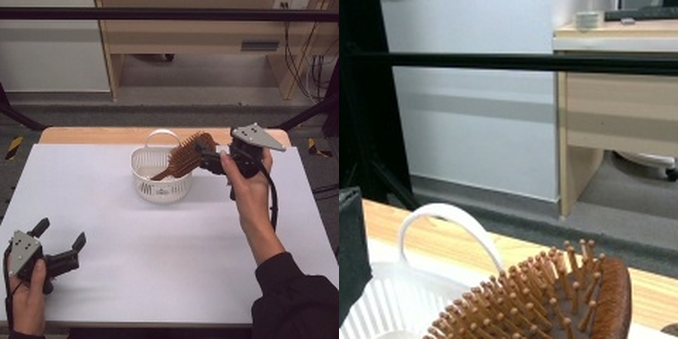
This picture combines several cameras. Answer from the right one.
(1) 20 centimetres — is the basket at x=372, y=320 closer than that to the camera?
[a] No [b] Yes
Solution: a
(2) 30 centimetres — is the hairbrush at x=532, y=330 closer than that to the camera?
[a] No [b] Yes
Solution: b
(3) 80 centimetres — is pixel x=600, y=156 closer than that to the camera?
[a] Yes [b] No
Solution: b
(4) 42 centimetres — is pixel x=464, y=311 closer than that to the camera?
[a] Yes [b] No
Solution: a
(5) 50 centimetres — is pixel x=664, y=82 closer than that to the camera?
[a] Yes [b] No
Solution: b
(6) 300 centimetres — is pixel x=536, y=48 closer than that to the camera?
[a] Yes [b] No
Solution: a
